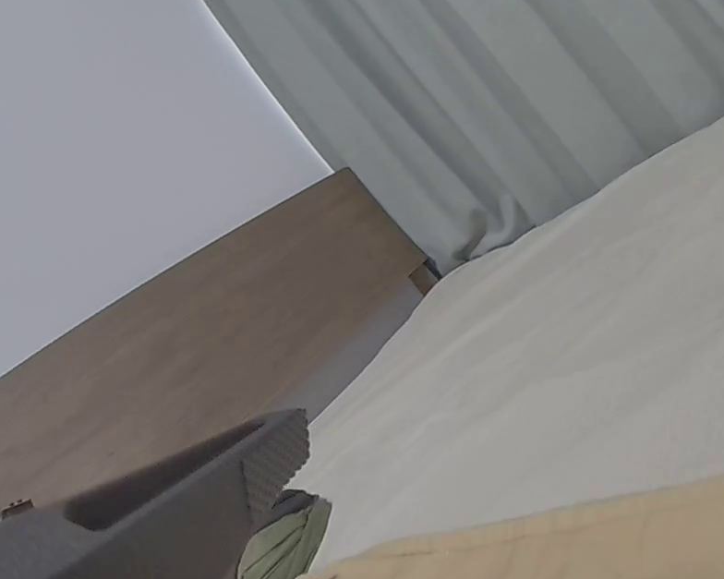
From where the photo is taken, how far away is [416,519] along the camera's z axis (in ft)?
1.493

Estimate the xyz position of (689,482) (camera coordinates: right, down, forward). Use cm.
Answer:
(16.8, 11.7, 22.1)

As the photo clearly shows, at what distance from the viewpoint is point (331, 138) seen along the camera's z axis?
1.434 meters

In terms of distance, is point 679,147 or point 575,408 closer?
point 575,408

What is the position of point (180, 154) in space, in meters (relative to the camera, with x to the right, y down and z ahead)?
(-0.533, -0.358, 1.369)

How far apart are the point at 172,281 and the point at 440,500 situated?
938mm

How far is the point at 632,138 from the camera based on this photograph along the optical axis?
0.904 m

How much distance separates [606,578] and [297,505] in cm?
47.1

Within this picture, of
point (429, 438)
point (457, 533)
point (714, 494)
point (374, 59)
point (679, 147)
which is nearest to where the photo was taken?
point (714, 494)

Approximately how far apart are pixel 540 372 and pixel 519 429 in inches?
3.44

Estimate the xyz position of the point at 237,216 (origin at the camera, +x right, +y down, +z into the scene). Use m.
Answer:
(-0.353, -0.193, 1.386)

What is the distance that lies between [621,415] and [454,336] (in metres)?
0.544

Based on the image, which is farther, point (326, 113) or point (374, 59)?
point (326, 113)

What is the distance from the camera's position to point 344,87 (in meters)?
1.328

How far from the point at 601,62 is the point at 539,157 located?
12.14 inches

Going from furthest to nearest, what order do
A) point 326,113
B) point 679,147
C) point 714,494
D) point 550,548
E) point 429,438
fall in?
point 326,113 → point 679,147 → point 429,438 → point 550,548 → point 714,494

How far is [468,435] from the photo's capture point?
0.517m

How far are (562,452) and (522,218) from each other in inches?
37.59

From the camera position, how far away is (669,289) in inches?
16.30

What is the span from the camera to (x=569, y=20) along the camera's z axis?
834 millimetres

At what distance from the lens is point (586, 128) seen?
945 mm

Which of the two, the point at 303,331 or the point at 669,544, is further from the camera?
the point at 303,331

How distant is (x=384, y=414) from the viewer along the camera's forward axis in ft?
2.619
